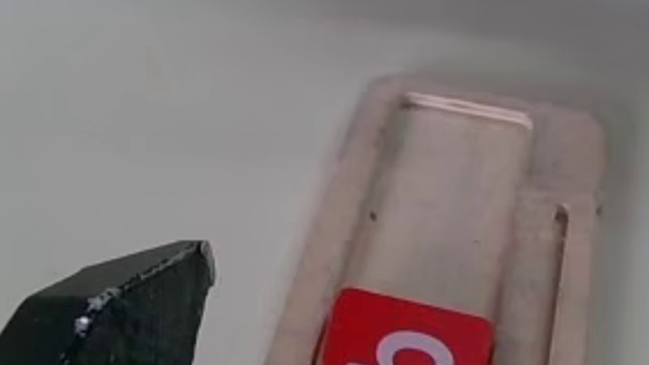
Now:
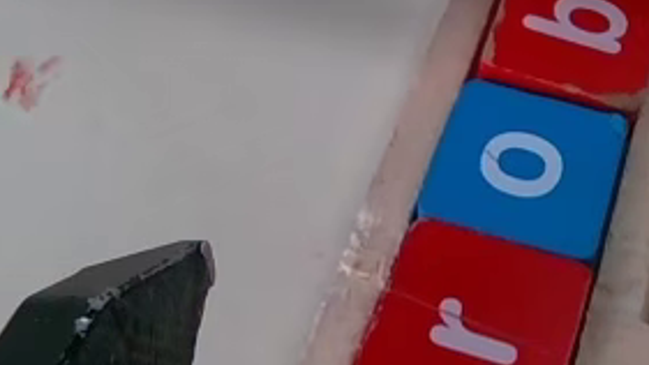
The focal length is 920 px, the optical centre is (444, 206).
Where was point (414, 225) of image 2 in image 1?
out of view
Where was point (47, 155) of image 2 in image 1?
out of view
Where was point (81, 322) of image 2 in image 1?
on the gripper
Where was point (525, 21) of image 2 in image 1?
out of view
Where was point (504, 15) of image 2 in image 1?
out of view
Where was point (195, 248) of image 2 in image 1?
on the gripper
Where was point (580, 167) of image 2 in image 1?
out of view
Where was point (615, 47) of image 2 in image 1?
out of view
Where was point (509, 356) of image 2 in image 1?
out of view
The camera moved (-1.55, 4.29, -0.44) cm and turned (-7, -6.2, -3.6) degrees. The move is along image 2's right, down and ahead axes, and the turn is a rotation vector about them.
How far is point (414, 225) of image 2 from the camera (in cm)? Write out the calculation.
In image 1: out of view, so can't triangulate
Depth ≈ 14.7 cm
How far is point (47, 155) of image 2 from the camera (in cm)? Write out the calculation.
In image 1: out of view, so can't triangulate
Depth ≈ 15.9 cm
